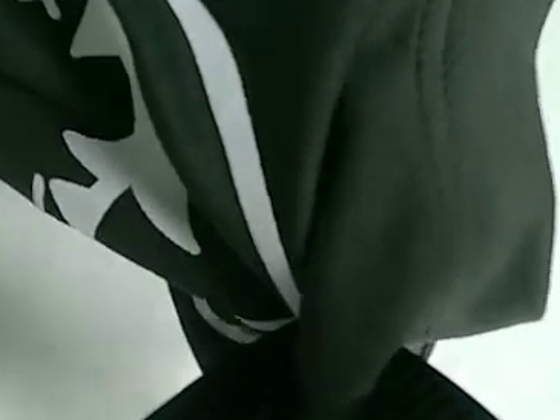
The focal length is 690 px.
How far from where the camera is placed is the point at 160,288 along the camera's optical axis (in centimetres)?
20.3

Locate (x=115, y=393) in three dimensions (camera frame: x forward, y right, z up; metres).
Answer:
(0.216, -0.049, -0.056)

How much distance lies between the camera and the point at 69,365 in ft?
0.70

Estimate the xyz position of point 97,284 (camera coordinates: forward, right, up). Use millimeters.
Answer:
(205, -52, -21)

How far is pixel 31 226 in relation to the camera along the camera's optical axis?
7.94 inches

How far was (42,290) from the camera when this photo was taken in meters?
0.21

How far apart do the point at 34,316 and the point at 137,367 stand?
0.106ft

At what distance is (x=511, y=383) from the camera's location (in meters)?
0.20

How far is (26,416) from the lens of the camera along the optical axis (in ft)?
0.73

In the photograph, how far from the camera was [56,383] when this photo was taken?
21.7cm

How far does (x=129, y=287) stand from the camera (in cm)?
20.4

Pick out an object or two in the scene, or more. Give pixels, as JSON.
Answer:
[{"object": "dark shirt", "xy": [367, 108]}]

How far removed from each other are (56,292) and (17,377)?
32 millimetres
